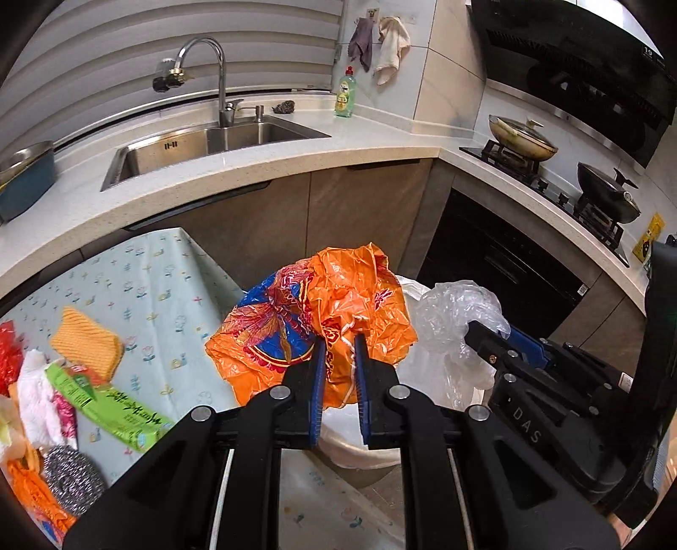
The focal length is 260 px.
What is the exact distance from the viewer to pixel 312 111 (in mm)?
946

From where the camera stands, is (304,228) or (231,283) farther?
(304,228)

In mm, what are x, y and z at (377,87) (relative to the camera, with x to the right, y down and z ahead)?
(153, -747, 839)

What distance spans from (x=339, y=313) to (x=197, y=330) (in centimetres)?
19.6

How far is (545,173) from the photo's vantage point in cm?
88.1

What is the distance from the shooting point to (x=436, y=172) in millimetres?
824

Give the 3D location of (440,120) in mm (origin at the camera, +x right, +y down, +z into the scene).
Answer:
(419, -639, 887)

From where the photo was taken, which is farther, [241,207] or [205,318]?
[241,207]

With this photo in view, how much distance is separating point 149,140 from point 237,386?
35.08 inches

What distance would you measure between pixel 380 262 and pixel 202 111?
3.129 feet

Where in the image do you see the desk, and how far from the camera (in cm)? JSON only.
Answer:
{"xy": [161, 275], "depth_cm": 29.0}

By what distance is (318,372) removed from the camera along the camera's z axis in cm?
9.5

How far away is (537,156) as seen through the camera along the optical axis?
691 millimetres

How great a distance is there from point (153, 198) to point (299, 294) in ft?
1.227

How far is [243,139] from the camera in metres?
0.766

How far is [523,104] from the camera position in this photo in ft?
2.681

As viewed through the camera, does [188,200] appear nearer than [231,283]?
Yes

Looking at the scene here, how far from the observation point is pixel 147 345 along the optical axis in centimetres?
21.6
